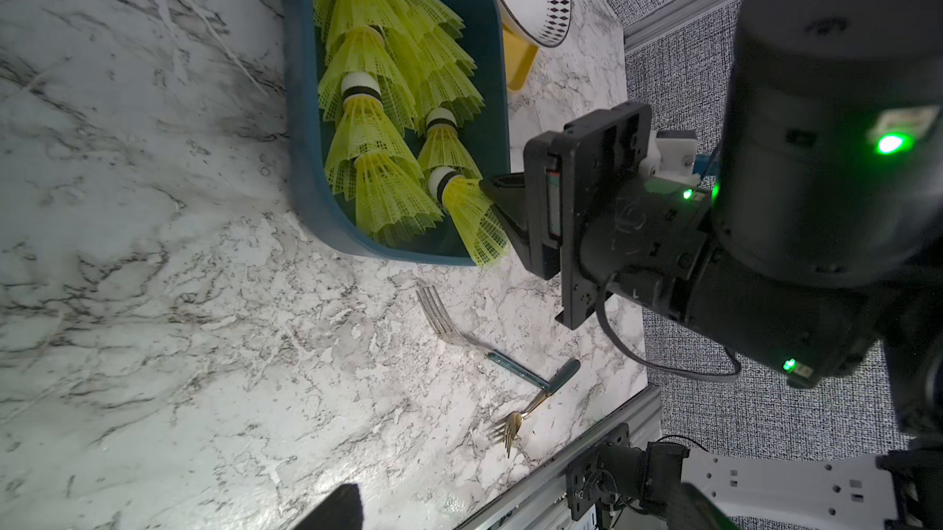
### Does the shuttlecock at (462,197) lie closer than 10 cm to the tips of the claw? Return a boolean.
false

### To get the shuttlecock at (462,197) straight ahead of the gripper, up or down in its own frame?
up

